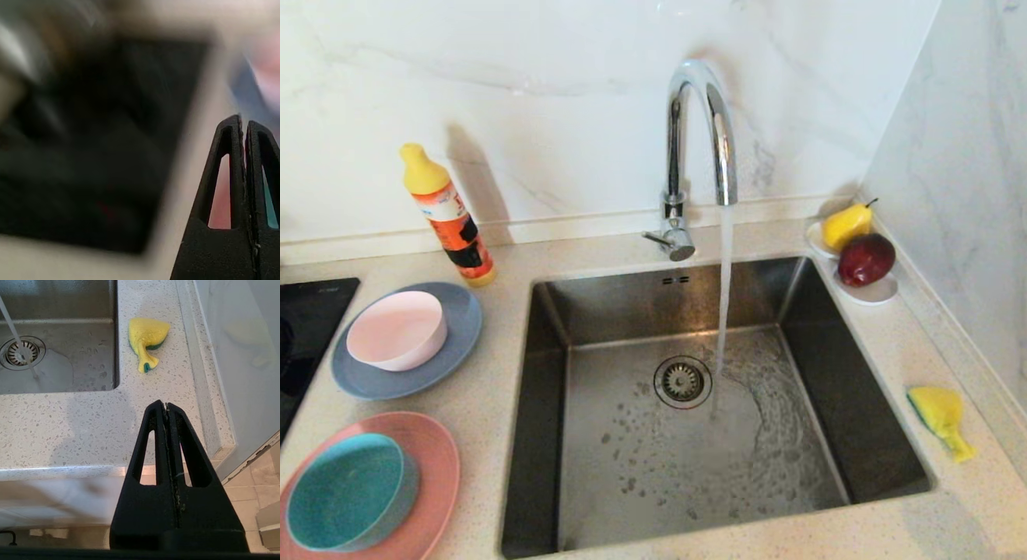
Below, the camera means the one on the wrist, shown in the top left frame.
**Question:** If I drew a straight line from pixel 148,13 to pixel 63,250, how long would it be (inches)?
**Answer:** 19.5 in.

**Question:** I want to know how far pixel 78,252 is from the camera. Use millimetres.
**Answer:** 376 mm.

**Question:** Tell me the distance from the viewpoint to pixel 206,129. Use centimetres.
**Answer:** 44.5 cm.

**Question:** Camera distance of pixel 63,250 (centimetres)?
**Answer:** 38.3 cm.

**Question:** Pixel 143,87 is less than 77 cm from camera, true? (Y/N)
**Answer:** Y.

